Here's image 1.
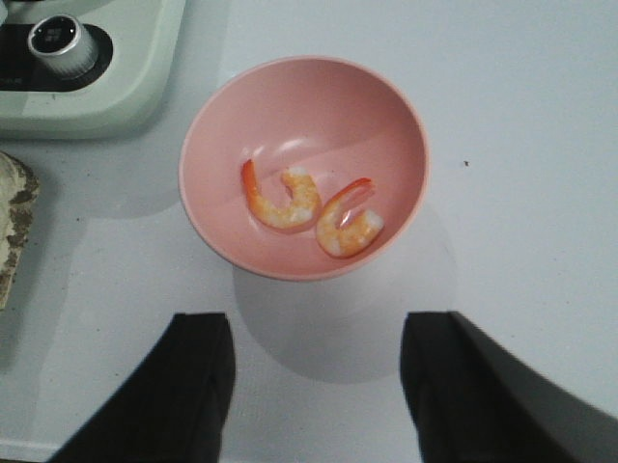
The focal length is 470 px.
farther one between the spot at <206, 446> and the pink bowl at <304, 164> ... the pink bowl at <304, 164>
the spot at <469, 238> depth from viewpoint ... 11.6 inches
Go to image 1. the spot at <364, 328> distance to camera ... 11.0 inches
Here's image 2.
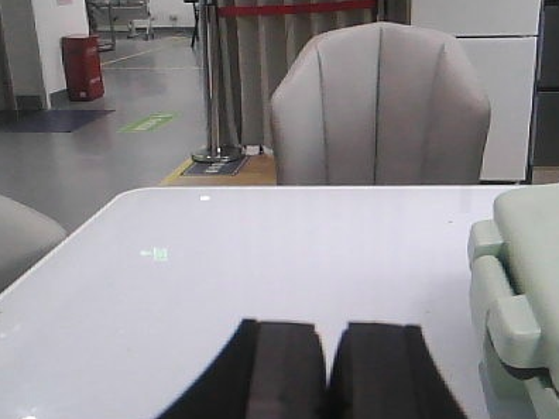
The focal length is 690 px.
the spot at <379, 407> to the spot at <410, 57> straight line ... 60.2 inches
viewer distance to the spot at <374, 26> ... 63.2 inches
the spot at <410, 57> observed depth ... 60.8 inches
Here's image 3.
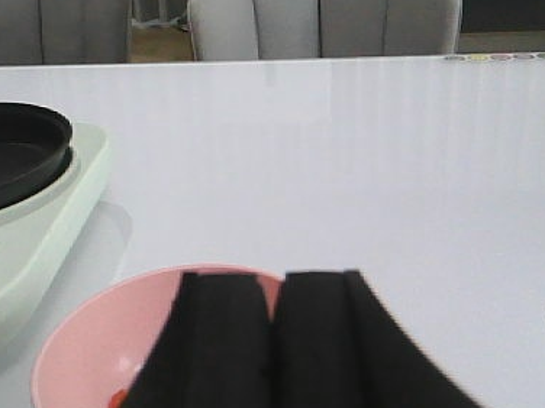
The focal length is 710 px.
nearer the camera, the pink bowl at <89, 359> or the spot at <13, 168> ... the pink bowl at <89, 359>
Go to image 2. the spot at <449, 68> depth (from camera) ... 58.5 inches
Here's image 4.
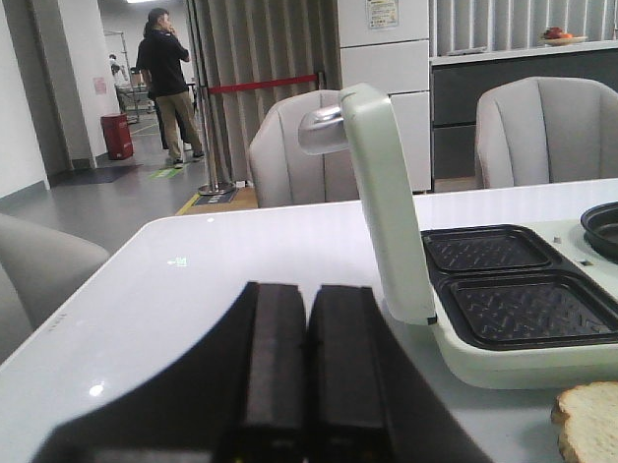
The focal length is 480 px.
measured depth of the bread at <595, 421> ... 12.6 inches
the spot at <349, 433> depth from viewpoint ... 2.9 inches
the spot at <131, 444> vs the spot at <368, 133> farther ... the spot at <368, 133>
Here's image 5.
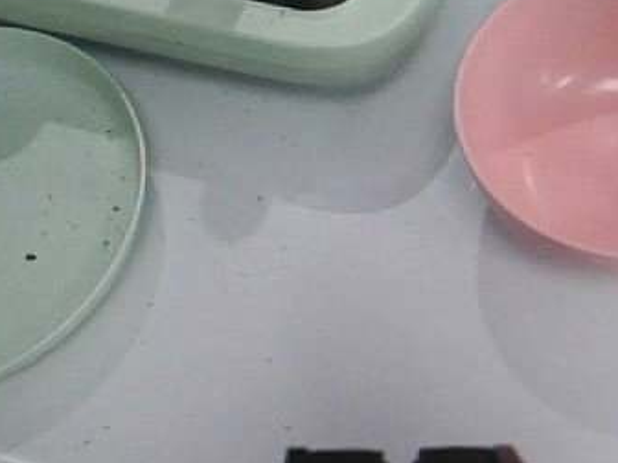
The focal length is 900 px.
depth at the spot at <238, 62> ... 15.6 inches
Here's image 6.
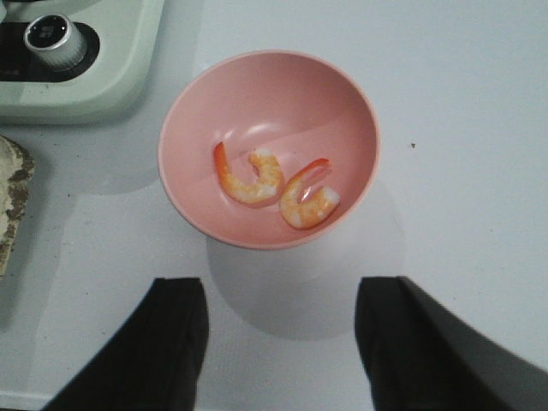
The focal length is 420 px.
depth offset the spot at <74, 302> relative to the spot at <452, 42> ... -2.3 inches
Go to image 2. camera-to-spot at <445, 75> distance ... 58.7 inches
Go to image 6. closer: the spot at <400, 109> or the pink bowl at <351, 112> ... the pink bowl at <351, 112>
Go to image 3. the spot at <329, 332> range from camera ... 3.9 inches
